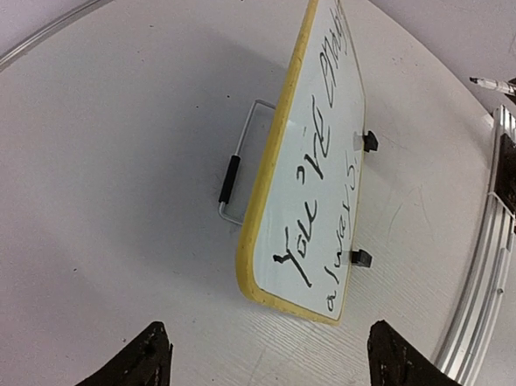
In the camera image, which way does the gripper travel when it goes straight from the black grip at pixel [233, 162] over to the marker at pixel [502, 86]: right or left?
right
If a sheet were pulled sideways across the picture so it covered the marker at pixel [502, 86] before the black grip at pixel [233, 162], which side would it come from, right or left?
right
If this photo were flipped upside down, would the black grip at pixel [233, 162] appear below the marker at pixel [502, 86]?
no
